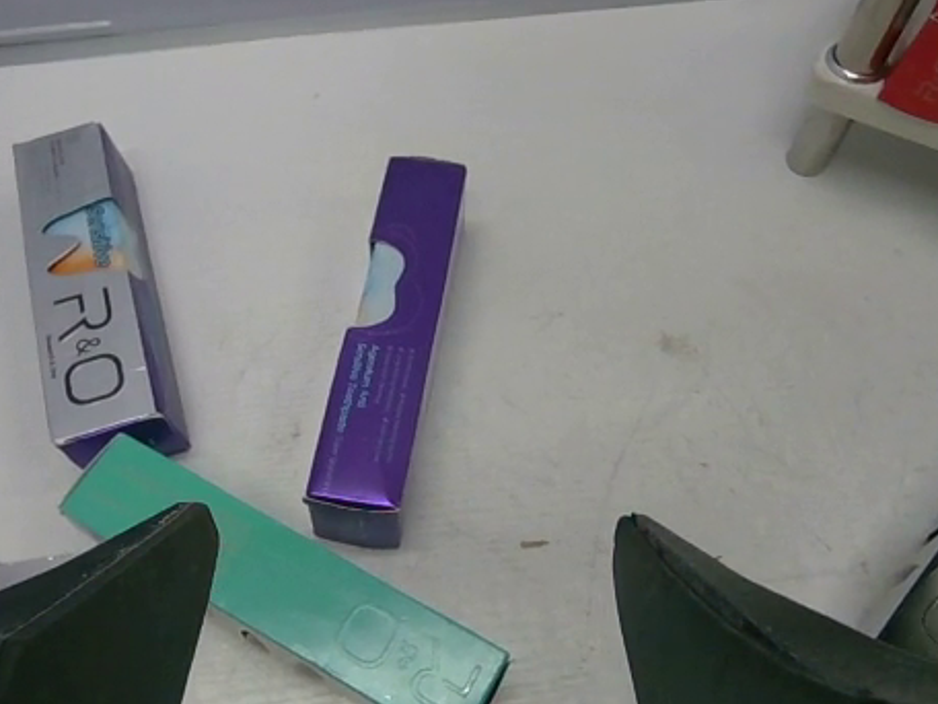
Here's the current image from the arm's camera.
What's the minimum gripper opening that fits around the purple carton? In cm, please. 3.9 cm
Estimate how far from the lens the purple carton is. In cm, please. 34.6 cm
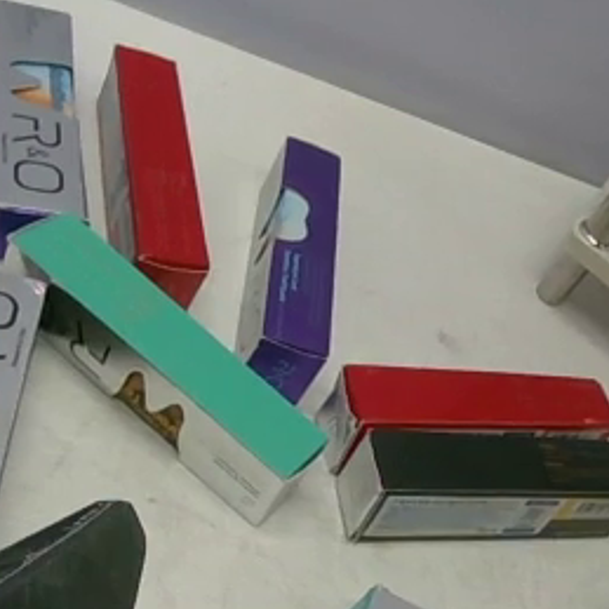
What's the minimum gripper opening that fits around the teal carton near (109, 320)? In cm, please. 5.6 cm
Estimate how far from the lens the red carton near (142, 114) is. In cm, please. 55.1 cm
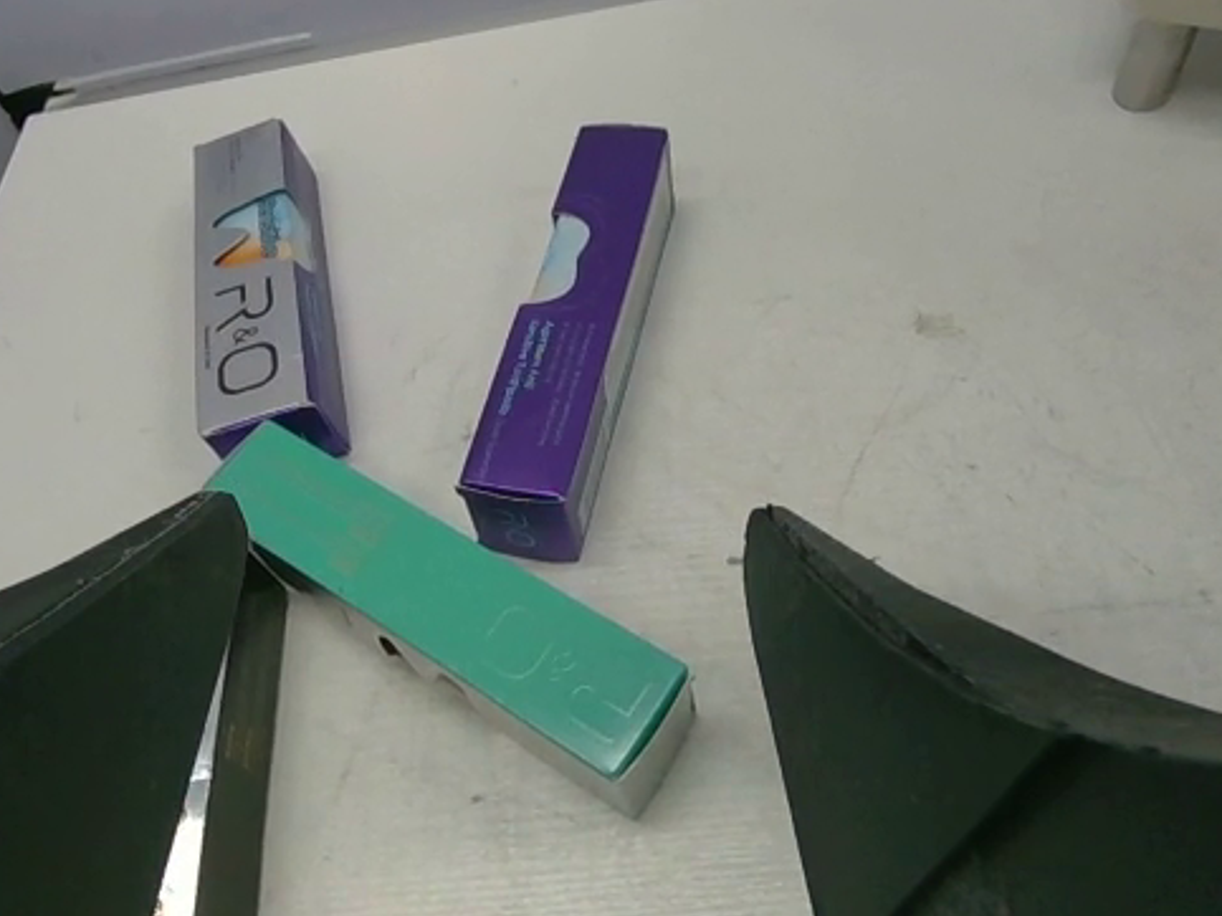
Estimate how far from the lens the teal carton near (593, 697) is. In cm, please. 28.9 cm
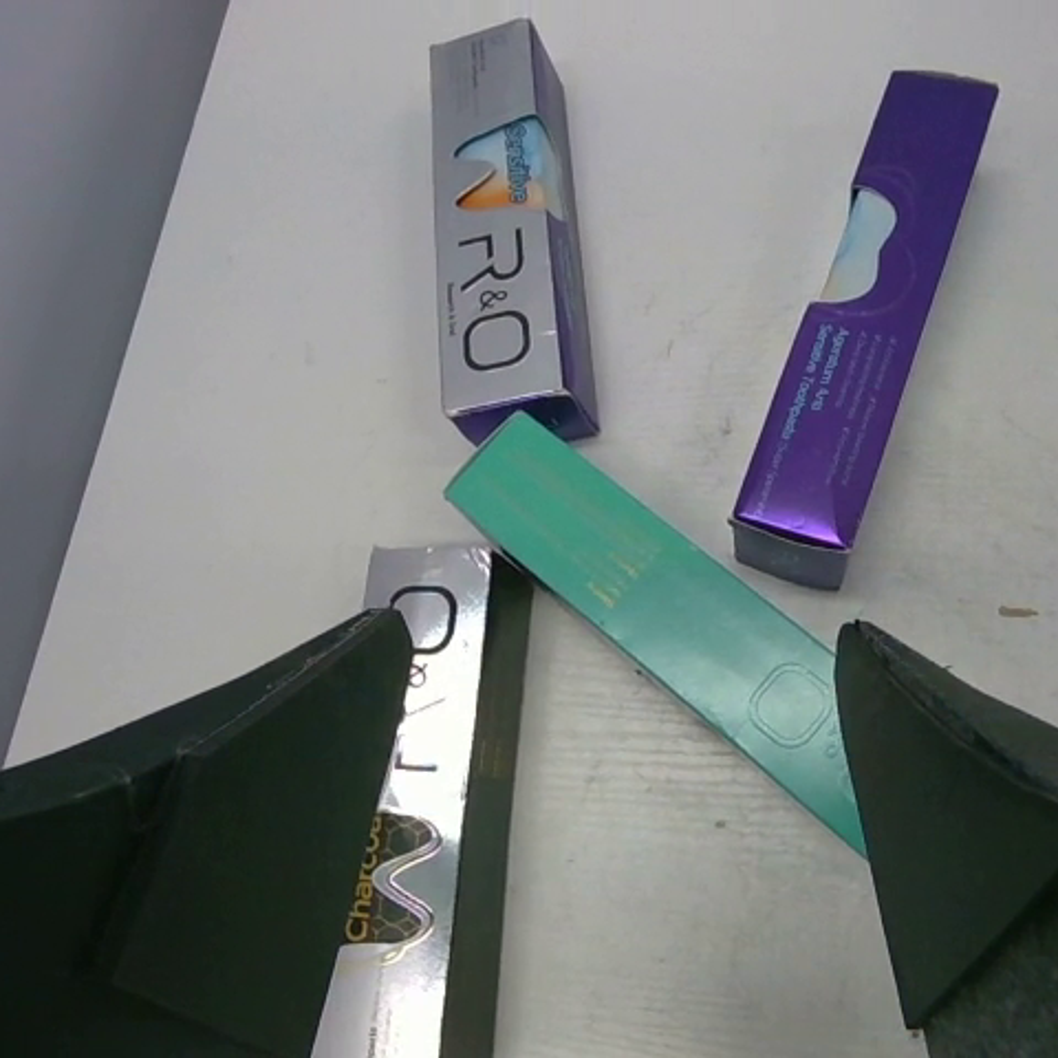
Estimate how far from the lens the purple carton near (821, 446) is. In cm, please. 27.6 cm
